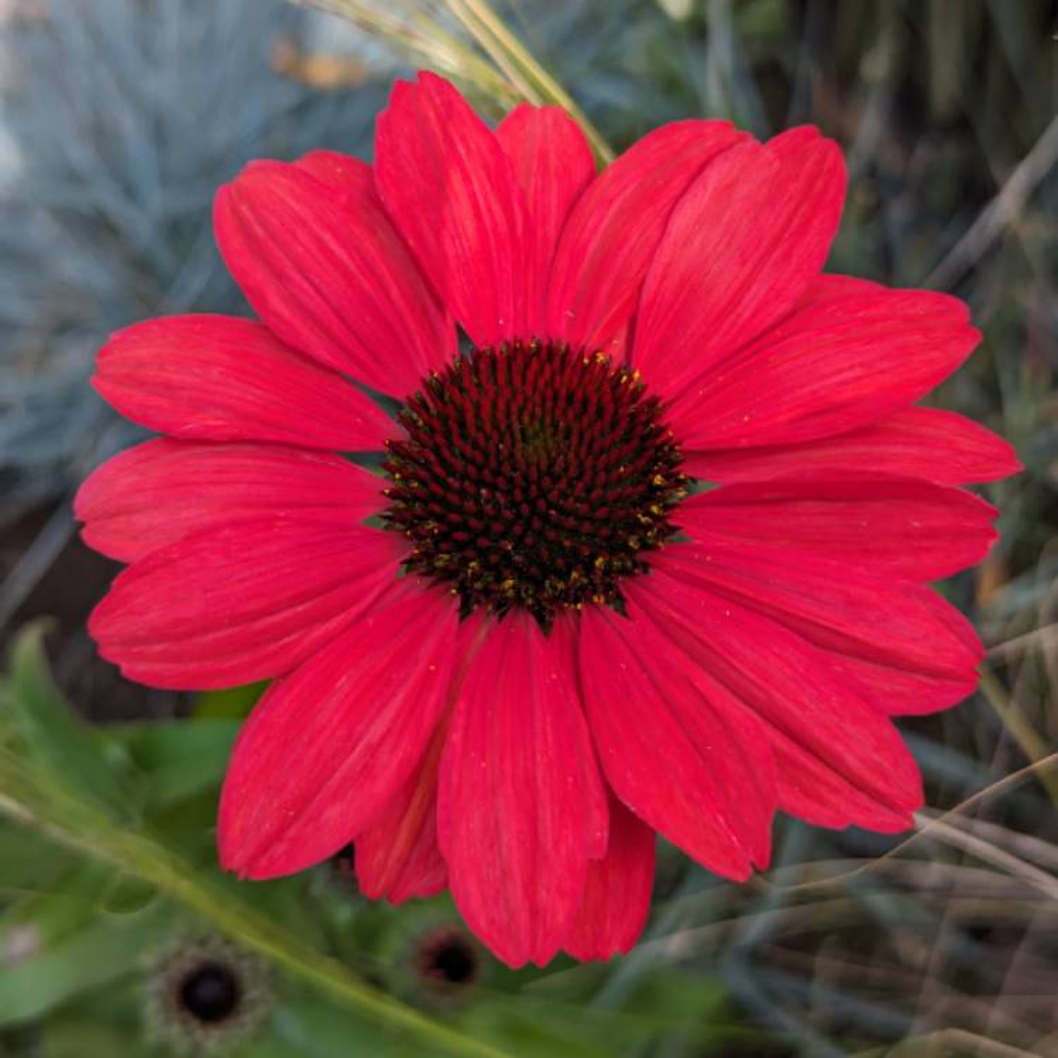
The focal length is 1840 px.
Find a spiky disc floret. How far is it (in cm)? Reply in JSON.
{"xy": [533, 480], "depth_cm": 19.3}
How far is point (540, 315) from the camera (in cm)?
20.1
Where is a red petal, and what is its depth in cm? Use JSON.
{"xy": [519, 793], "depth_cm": 17.1}
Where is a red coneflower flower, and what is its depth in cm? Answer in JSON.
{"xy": [543, 511], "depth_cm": 19.0}
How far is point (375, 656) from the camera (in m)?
0.179
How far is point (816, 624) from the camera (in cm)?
17.9
